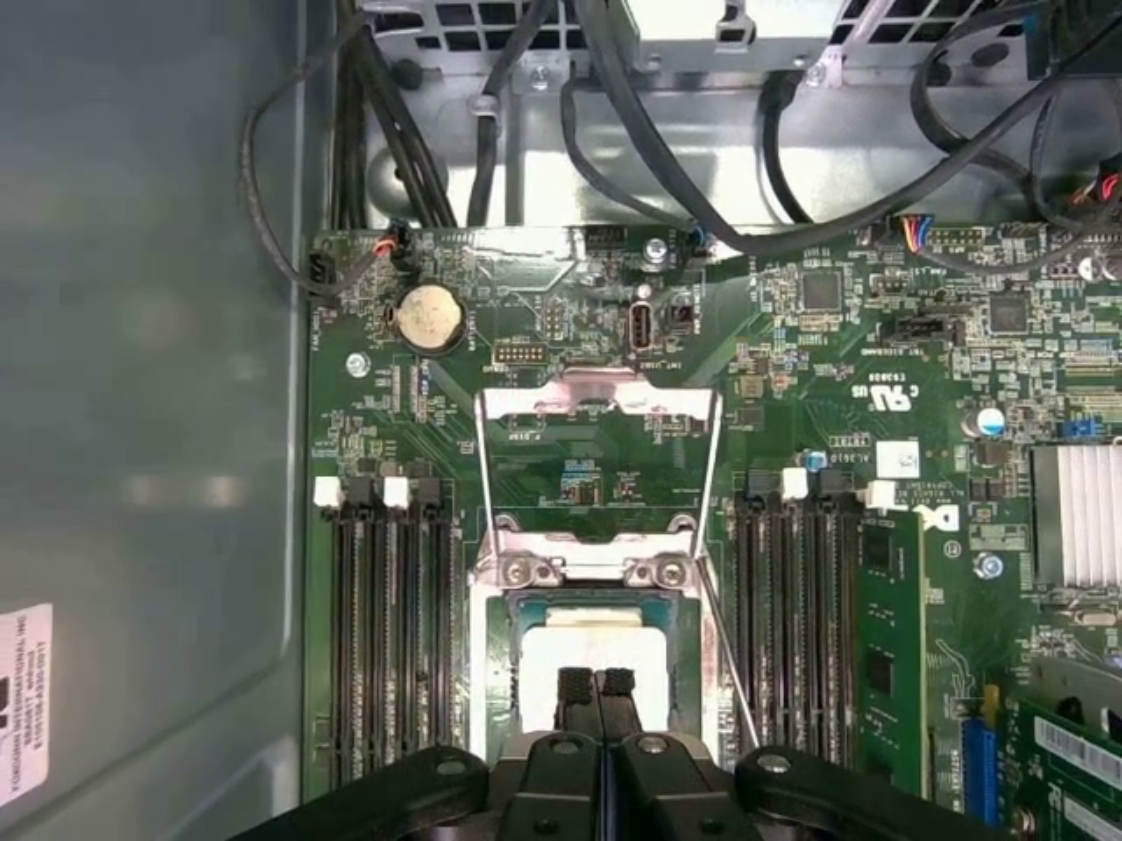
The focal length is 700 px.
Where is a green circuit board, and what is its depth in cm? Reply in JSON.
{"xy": [847, 363], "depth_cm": 21.6}
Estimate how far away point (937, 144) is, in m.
0.210
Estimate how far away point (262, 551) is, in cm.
19.5
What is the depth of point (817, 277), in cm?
21.8
